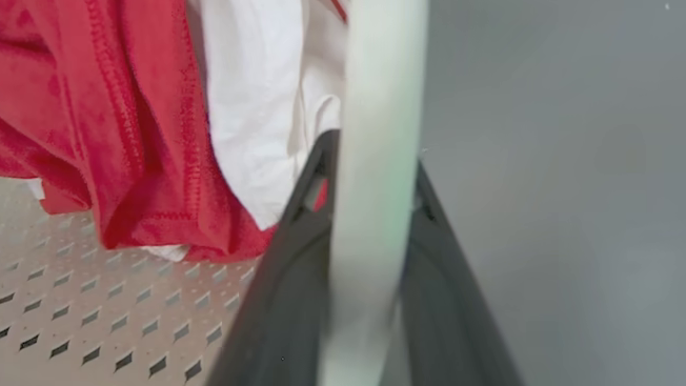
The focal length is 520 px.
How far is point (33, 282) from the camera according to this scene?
0.221m

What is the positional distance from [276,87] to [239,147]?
0.083 feet

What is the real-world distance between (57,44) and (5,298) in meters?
0.110

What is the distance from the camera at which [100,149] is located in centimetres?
17.6

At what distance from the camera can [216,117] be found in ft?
0.600

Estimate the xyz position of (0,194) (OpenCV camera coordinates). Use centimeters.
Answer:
(-16.5, 0.0, 25.3)

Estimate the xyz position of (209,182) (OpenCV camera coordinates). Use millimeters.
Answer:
(-48, -4, 190)

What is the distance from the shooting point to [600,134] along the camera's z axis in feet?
1.050

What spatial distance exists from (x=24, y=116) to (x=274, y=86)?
96mm

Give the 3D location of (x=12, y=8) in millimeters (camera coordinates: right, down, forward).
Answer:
(-128, -71, 193)

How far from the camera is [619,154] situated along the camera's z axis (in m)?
0.320

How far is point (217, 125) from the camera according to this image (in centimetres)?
18.4

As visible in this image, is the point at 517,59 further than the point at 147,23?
Yes

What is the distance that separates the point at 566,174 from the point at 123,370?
267 millimetres

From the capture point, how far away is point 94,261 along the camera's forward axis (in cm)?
22.9

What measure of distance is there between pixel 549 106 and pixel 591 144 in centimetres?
3.6

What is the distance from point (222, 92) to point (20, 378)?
12.0 centimetres

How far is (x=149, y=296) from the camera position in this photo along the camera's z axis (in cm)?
21.5

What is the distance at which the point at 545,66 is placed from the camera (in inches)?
12.35

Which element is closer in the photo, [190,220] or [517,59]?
[190,220]
